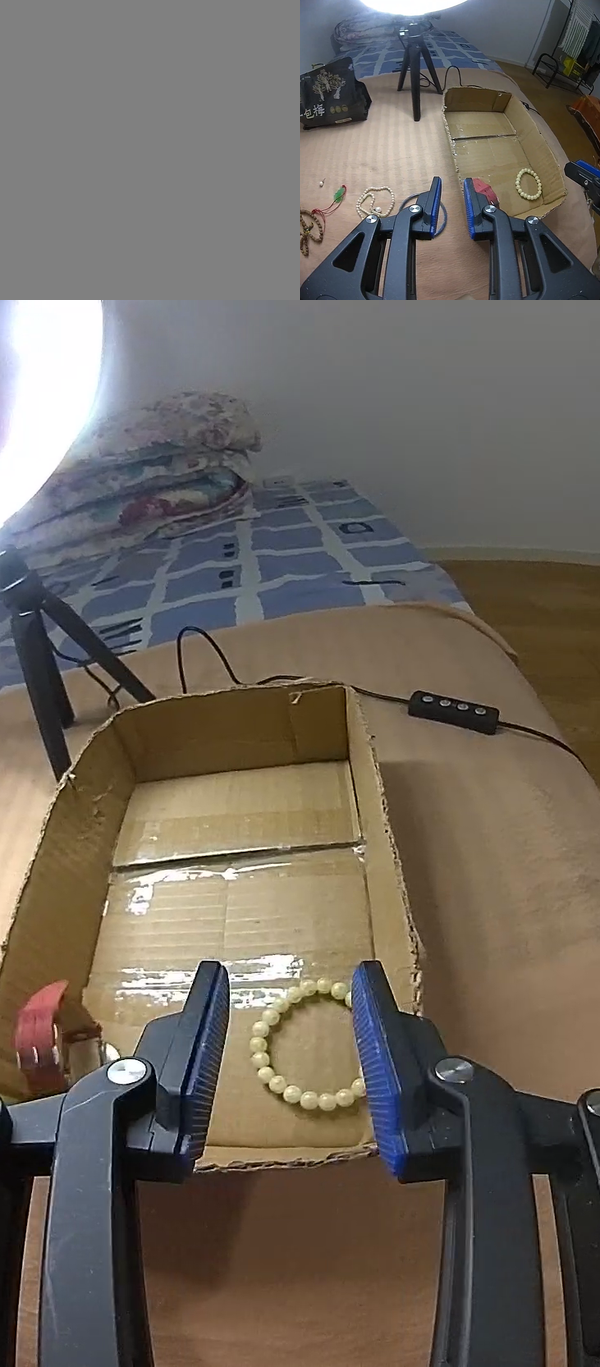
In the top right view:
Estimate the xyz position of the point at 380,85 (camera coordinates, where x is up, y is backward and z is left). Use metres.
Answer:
(0.191, -0.356, 0.208)

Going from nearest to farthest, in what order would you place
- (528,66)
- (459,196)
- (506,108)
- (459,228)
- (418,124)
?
(459,228), (459,196), (418,124), (506,108), (528,66)

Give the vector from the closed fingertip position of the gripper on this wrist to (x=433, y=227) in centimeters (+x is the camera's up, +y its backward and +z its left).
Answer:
(-1.3, 6.1, 1.1)

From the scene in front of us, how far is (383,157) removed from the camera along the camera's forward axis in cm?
23.5

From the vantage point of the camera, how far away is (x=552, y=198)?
19.2 centimetres

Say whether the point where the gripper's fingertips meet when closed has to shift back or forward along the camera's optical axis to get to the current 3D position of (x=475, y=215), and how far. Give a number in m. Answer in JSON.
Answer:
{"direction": "back", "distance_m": 0.057}

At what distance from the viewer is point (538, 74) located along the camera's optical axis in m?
1.459

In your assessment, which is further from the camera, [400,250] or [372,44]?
[372,44]

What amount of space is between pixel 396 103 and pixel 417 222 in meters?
0.313

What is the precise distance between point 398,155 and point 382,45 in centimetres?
84.3

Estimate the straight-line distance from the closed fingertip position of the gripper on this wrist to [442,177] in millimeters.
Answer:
100

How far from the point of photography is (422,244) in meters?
0.166

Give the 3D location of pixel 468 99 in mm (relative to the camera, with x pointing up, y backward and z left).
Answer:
(109, -294, -40)

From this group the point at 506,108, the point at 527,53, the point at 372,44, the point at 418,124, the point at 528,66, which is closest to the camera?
the point at 418,124

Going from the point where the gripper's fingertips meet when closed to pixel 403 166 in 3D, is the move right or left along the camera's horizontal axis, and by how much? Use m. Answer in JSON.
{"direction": "left", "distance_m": 0.080}

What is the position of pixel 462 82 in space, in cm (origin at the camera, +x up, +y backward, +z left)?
(20.9, -40.3, -3.9)

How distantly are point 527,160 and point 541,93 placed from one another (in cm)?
138.0

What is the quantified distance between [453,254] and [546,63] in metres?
2.077

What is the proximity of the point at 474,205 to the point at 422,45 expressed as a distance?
28.6cm

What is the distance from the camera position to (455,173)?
236mm

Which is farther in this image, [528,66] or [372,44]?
[528,66]

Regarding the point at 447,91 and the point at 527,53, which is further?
the point at 527,53

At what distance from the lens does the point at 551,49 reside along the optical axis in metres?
1.294

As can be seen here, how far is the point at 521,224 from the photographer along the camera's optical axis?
65mm

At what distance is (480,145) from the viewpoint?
267mm

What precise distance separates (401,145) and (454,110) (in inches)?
5.49

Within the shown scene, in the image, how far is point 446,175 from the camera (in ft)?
0.762
